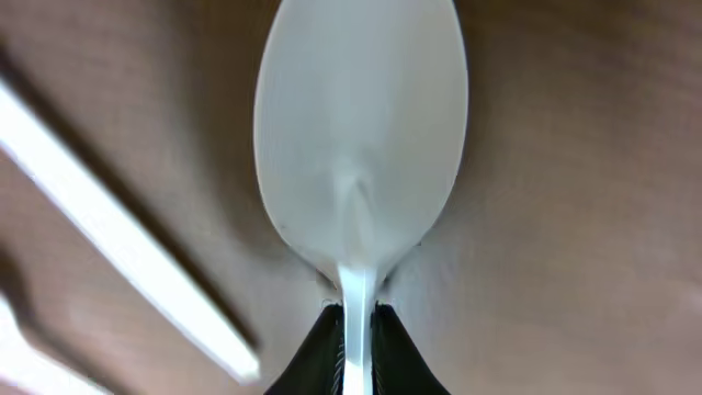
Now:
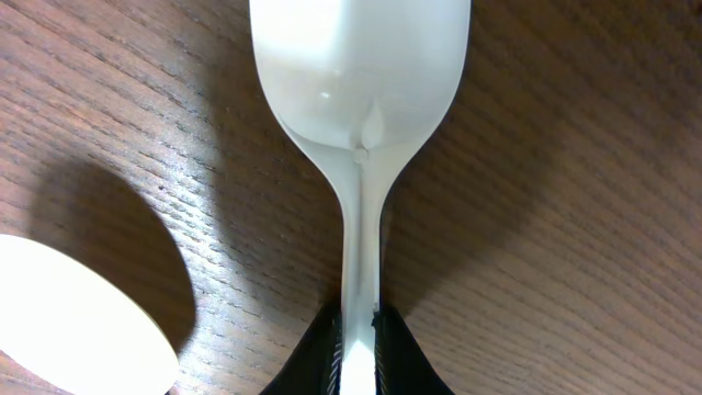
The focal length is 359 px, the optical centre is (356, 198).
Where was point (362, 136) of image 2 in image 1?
moved
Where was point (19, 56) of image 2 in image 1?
out of view
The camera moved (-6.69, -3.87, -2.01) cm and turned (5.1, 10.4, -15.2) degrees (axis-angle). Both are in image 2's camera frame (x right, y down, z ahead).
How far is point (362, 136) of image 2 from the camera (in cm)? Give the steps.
In image 1: it moved, so can't triangulate
Depth by eye ~ 7.3 cm
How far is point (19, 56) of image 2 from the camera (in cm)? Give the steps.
In image 1: out of view, so can't triangulate
Depth by eye ~ 6.4 cm
